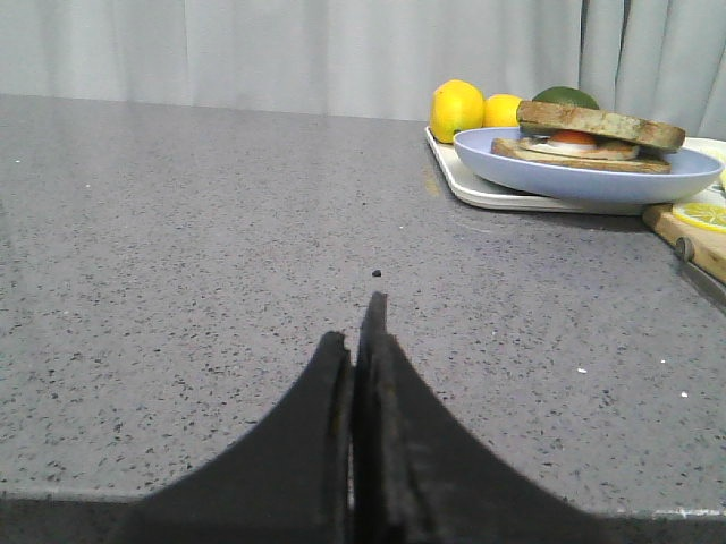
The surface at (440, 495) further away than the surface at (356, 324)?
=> no
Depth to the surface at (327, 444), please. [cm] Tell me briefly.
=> I'd estimate 7.4 centimeters.
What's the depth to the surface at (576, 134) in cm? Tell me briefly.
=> It's roughly 49.4 centimeters from the lens.
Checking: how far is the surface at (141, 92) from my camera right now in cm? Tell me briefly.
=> About 74.1 centimeters from the camera.
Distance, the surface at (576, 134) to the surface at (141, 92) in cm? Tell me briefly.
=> Around 55.2 centimeters, point to point.
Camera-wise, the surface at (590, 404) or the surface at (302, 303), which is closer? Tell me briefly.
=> the surface at (590, 404)
